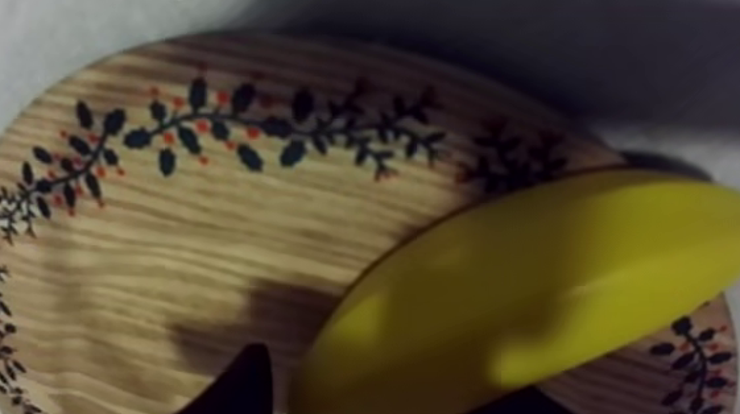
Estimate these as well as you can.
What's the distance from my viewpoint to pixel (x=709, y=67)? 3.1 inches
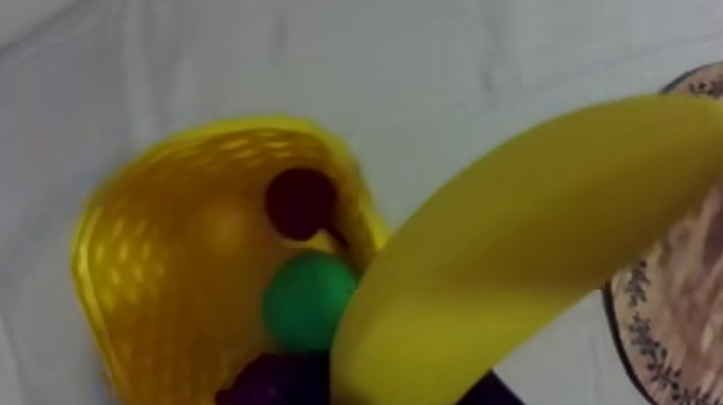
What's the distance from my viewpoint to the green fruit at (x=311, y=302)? 12.1 inches
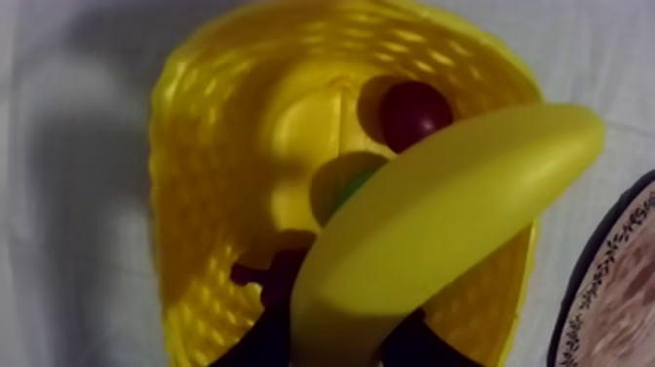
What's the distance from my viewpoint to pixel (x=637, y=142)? 9.6 inches
